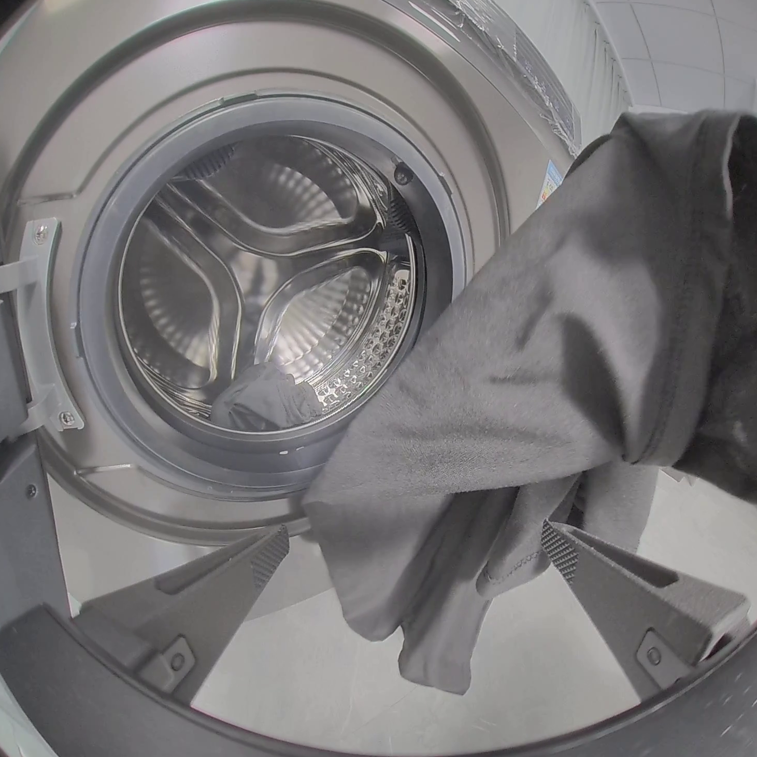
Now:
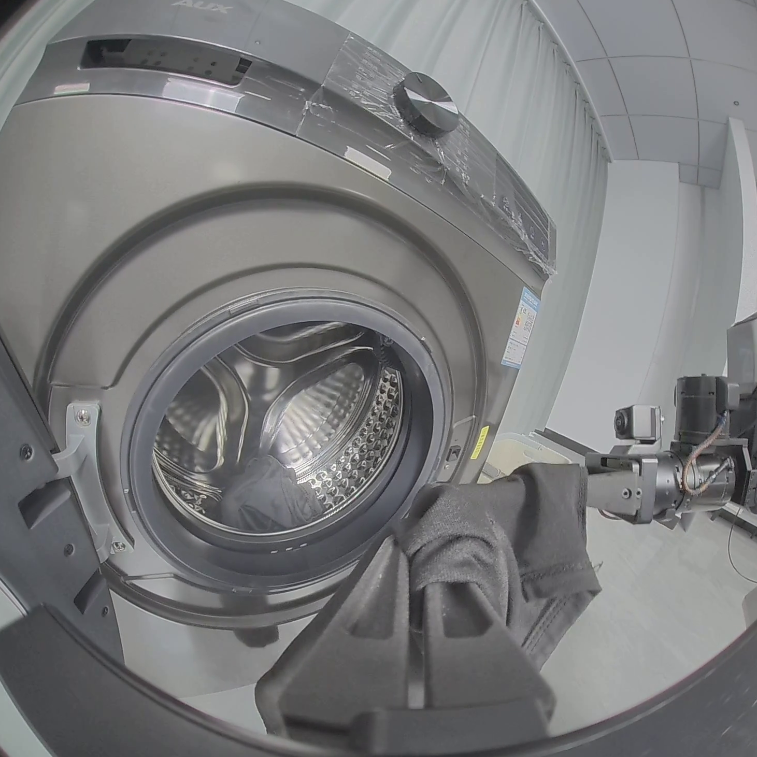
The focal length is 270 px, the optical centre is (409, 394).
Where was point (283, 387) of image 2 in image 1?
[280, 285]
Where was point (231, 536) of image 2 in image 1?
[212, 431]
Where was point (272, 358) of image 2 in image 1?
[268, 250]
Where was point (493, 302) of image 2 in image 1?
[517, 163]
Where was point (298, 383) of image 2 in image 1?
[297, 281]
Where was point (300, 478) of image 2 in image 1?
[299, 383]
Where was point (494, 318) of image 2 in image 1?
[519, 182]
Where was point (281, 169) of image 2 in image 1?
out of view
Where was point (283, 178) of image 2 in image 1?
out of view
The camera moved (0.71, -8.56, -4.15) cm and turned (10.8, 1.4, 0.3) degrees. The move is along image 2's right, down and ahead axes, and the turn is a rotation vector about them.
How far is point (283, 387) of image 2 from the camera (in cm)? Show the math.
Same point in image 1: (280, 285)
Lens distortion: too large to triangulate
Estimated depth ≈ 45.9 cm
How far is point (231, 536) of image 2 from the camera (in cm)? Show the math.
Same point in image 1: (212, 431)
Lens distortion: too large to triangulate
Estimated depth ≈ 25.8 cm
